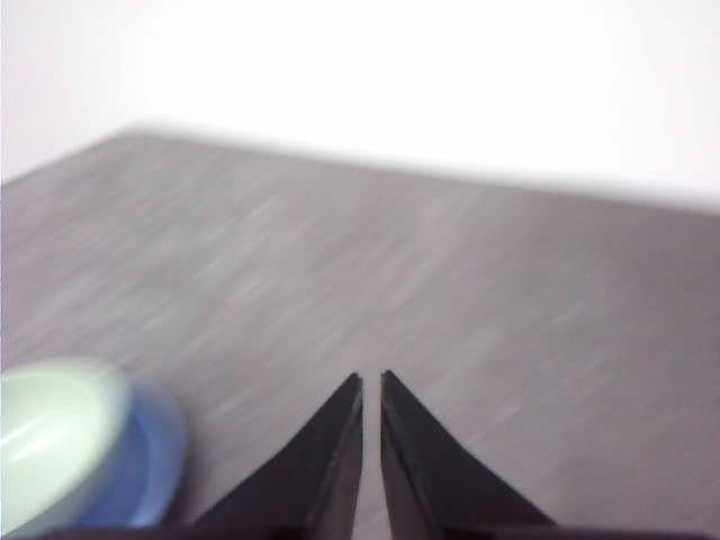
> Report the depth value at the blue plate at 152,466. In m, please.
0.344 meters or so.
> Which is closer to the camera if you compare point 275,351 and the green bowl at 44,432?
The green bowl at 44,432, by the look of it.
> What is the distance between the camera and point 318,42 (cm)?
Point 318,42 sits about 73.3 centimeters away.
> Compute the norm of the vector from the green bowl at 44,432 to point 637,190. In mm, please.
approx 696 millimeters
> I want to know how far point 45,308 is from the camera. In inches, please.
About 20.5 inches.
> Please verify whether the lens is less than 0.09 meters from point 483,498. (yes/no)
Yes
